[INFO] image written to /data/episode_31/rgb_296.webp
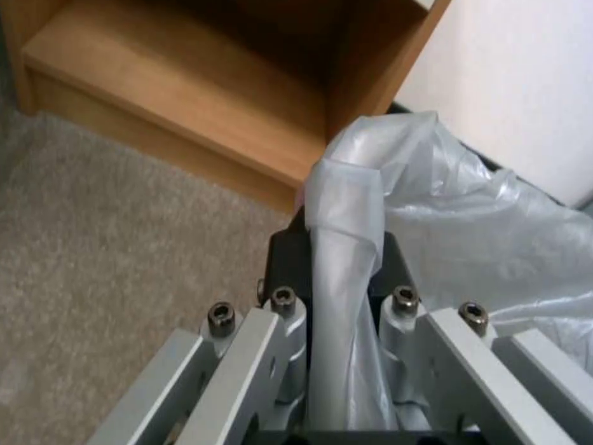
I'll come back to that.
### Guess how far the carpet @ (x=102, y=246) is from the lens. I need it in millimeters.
338 mm

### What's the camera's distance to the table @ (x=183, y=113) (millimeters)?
391 mm

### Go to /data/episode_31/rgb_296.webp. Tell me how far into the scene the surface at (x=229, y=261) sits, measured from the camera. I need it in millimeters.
394 mm

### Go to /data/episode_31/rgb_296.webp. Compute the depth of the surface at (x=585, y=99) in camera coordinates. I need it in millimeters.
650 mm

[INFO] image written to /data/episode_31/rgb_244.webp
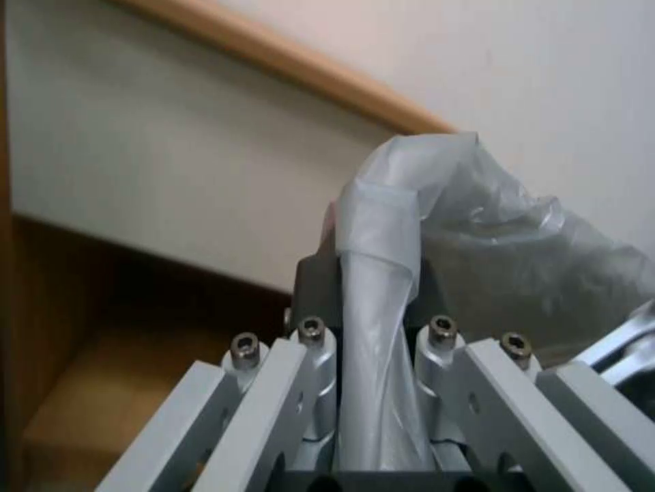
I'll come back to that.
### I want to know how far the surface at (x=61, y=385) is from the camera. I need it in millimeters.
415 mm

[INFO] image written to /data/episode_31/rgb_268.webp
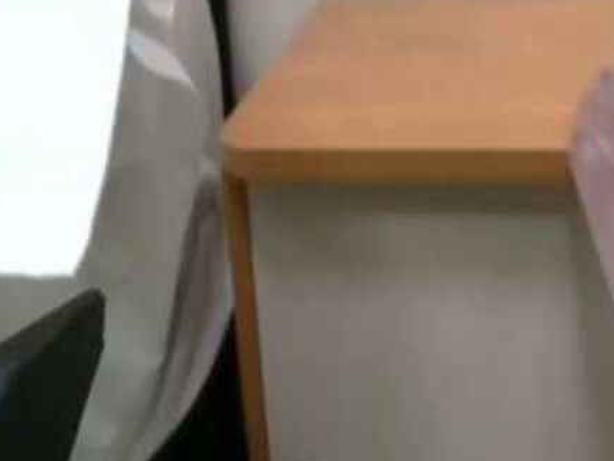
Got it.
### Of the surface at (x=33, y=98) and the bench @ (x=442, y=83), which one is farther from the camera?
the bench @ (x=442, y=83)

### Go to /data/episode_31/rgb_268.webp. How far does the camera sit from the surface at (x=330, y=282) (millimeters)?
373 mm

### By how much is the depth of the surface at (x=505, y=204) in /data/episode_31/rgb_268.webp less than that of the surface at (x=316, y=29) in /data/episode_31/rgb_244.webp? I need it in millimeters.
196 mm

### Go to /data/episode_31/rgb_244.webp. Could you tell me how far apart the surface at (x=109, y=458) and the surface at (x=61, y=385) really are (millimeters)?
101 mm

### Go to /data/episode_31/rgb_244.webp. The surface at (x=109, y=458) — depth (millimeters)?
385 mm

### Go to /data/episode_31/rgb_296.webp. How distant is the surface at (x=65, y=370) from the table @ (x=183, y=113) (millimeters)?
242 mm

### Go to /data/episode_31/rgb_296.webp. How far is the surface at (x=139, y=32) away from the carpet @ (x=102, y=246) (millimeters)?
230 mm

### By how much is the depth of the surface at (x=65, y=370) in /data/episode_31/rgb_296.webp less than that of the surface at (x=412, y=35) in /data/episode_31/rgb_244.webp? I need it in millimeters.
274 mm

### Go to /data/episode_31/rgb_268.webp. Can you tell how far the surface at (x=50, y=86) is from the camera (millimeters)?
102 mm

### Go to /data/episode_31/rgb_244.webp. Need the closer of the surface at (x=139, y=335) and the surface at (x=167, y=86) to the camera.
the surface at (x=167, y=86)

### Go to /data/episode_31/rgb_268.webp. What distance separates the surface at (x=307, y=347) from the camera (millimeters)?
389 mm

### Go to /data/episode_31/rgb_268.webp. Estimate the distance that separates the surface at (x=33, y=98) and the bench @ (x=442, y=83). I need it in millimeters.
331 mm

